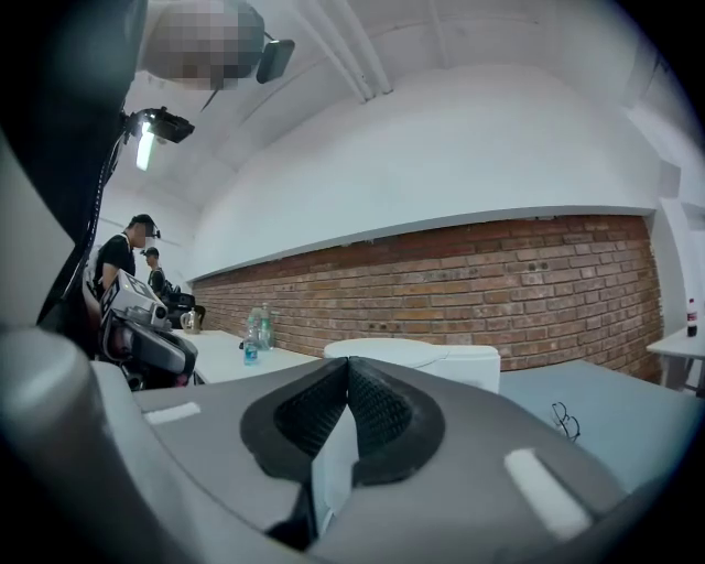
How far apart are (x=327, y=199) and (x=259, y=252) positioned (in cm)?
67.5

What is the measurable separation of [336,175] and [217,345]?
1382 mm

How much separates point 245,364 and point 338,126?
5.816ft

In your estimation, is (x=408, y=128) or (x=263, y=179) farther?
(x=263, y=179)

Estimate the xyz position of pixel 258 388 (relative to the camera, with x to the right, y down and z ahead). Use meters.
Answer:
(-0.041, 0.051, 0.061)

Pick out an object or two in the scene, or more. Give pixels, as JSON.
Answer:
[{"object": "kettle", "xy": [192, 321]}]

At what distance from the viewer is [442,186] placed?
648 millimetres

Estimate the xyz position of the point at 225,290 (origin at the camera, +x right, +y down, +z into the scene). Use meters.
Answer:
(-1.469, 0.167, 1.698)

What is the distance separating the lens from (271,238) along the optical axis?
1149mm

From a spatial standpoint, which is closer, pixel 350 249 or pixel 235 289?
pixel 350 249

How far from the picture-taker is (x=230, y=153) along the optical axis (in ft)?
5.738

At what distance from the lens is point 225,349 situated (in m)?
0.844

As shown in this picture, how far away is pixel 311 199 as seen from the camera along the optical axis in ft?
3.368

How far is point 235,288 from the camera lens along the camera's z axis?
1574mm

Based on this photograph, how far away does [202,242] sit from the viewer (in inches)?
86.02

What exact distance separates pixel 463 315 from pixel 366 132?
1.267 m

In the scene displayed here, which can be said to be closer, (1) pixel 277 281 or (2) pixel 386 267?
(2) pixel 386 267

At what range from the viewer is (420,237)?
0.790 m
